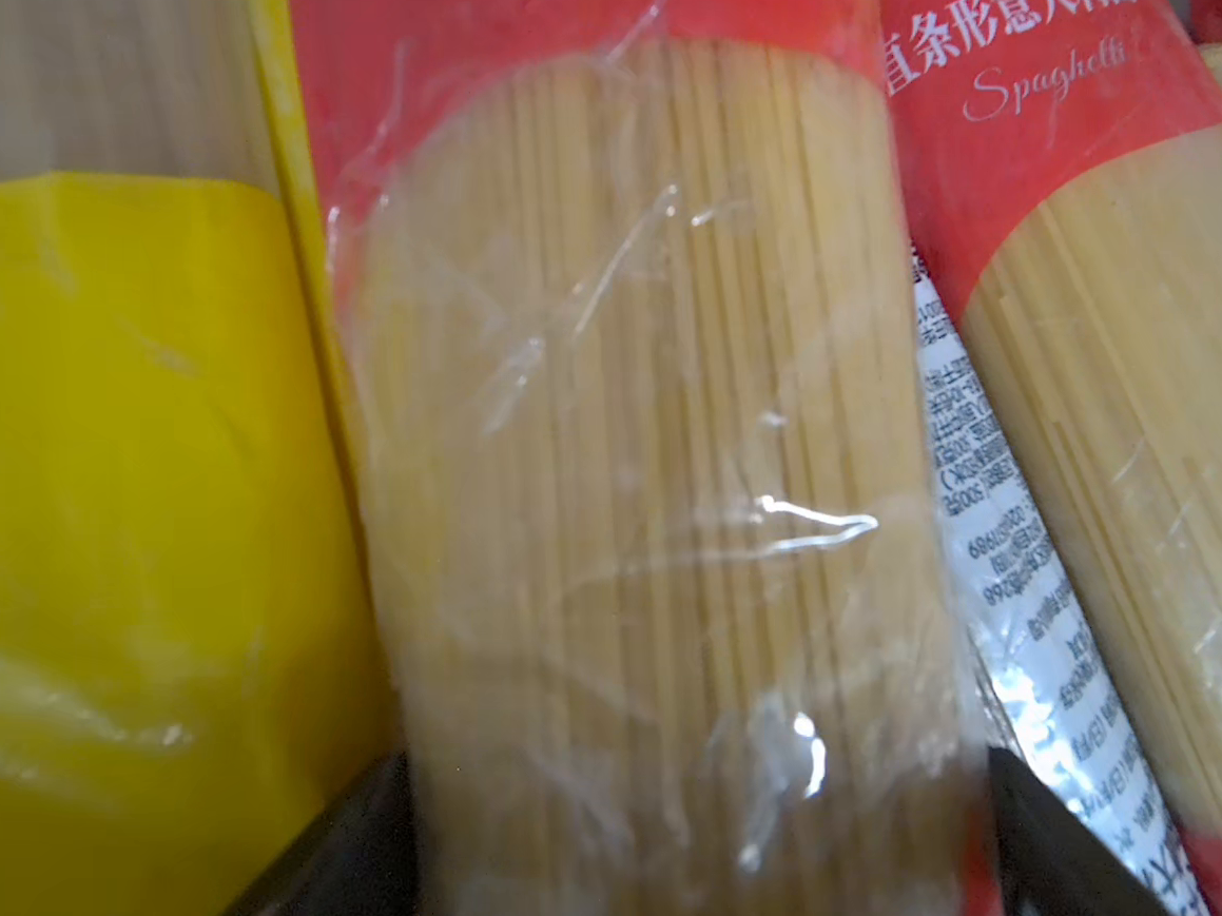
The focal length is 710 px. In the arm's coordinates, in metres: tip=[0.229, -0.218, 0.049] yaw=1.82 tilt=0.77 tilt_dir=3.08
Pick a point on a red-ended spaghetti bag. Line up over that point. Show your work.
Red-ended spaghetti bag: at (633, 388)
Where the gripper would land: (695, 809)
Gap right in the image ≈ -0.014 m
Gap up in the image ≈ 0.045 m
Image right, in the arm's axes = (cos(yaw), sin(yaw)) = (cos(1.82), sin(1.82)) = (-0.247, 0.969)
Image up, in the arm's axes = (-sin(yaw), cos(yaw)) = (-0.969, -0.247)
Move = gap right · image right + gap up · image up = -0.014 · (-0.247, 0.969) + 0.045 · (-0.969, -0.247) = (-0.040, -0.025) m
Target = tip + move = (0.229, -0.218) + (-0.040, -0.025) = (0.189, -0.243) m
Distance to move = √((-0.040)² + (-0.025)²) = 0.047 m
Lined up before moving (within 0.02 m)? 0.047 ≥ 0.02, so no
